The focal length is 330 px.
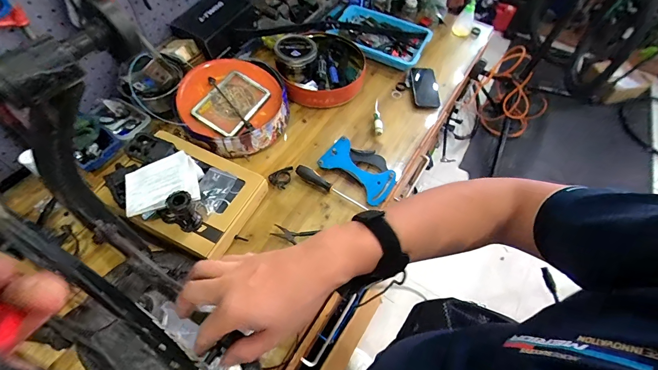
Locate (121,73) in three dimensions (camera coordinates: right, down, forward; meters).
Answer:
(-0.541, -0.290, 0.852)

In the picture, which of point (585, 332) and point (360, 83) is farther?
point (360, 83)

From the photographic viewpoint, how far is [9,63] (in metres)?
0.25

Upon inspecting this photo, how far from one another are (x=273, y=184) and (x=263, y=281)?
56.5 cm

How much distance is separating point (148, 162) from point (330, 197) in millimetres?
435

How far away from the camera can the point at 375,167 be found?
0.88m

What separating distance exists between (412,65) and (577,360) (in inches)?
41.33

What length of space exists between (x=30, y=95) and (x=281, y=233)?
52.9 centimetres

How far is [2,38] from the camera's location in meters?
0.64

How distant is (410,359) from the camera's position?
0.38 meters

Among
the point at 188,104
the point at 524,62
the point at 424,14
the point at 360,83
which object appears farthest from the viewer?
the point at 524,62

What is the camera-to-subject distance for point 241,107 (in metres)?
0.86

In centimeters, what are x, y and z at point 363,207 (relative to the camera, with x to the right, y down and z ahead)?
(8.6, 5.5, 80.8)

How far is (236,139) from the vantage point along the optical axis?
2.625ft

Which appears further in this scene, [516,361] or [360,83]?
[360,83]

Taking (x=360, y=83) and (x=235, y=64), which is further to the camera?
(x=360, y=83)

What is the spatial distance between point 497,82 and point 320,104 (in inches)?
69.22

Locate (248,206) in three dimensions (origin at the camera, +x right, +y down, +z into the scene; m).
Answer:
(-0.186, 0.049, 0.755)

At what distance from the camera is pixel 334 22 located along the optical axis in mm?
1127

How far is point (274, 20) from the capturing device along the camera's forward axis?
42.74 inches

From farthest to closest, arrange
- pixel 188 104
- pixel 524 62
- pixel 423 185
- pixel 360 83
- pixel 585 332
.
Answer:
1. pixel 524 62
2. pixel 423 185
3. pixel 360 83
4. pixel 188 104
5. pixel 585 332

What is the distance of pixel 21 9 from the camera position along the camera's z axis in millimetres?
653

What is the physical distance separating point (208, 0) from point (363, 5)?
0.56 meters
